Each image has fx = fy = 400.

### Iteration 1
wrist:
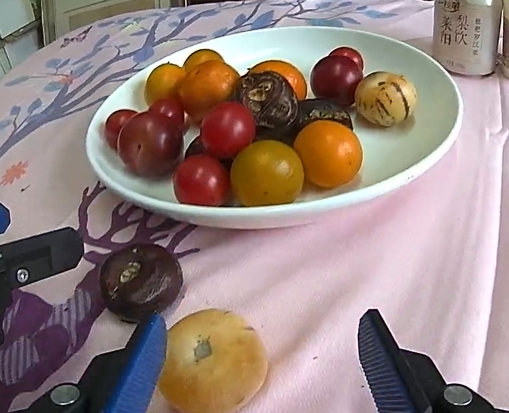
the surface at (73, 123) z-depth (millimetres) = 345
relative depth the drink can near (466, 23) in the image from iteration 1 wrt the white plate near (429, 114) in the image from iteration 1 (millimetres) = 38
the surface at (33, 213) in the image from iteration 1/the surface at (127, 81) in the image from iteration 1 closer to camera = surface at (33, 213) in the image from iteration 1

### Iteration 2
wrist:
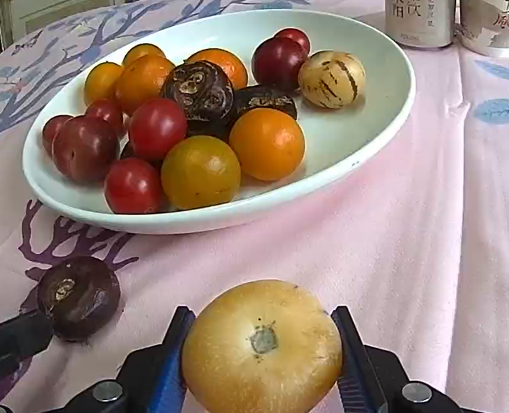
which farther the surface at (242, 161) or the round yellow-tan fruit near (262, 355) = surface at (242, 161)
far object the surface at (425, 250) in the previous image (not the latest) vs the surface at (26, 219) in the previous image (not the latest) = surface at (26, 219) in the previous image (not the latest)
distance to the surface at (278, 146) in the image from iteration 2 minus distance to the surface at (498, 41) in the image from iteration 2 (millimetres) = -86
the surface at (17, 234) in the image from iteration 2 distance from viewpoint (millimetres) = 219
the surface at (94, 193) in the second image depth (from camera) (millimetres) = 218
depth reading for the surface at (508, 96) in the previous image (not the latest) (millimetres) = 275
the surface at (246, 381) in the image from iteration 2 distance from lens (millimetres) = 89
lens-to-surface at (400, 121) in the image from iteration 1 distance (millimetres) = 243
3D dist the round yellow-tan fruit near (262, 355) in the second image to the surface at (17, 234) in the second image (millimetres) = 199
